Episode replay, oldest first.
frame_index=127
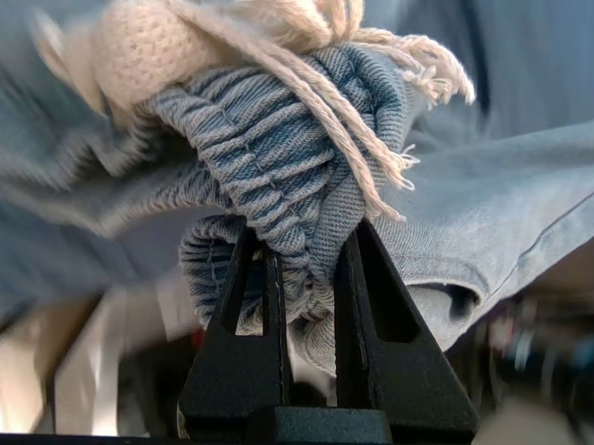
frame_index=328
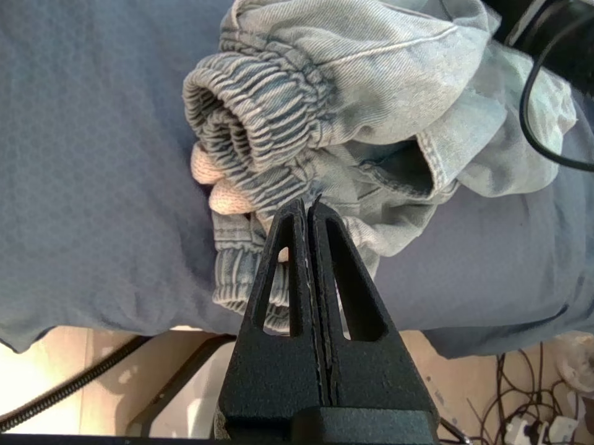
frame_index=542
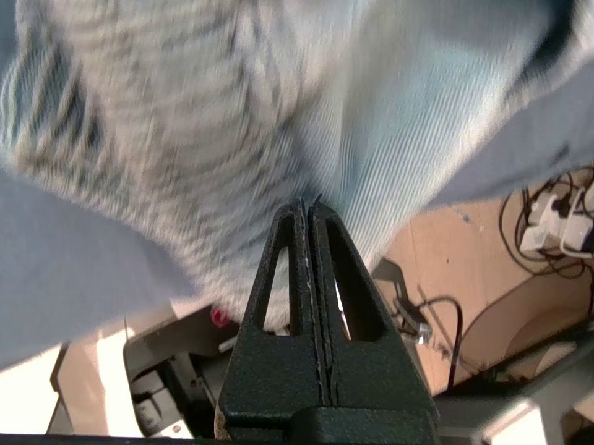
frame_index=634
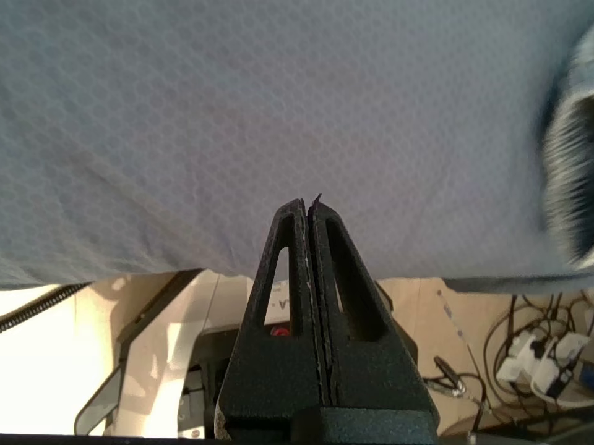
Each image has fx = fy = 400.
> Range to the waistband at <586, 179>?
31.6 centimeters
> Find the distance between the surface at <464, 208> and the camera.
30.2 centimeters
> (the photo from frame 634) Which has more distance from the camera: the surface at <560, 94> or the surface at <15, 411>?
the surface at <15, 411>
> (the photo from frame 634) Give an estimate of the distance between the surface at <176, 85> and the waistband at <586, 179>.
30.3 centimeters
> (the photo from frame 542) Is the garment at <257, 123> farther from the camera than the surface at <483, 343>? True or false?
false
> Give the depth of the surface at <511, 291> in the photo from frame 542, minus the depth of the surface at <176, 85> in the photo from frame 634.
90.6 centimeters
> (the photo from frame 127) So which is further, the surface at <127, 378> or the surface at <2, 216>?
the surface at <127, 378>
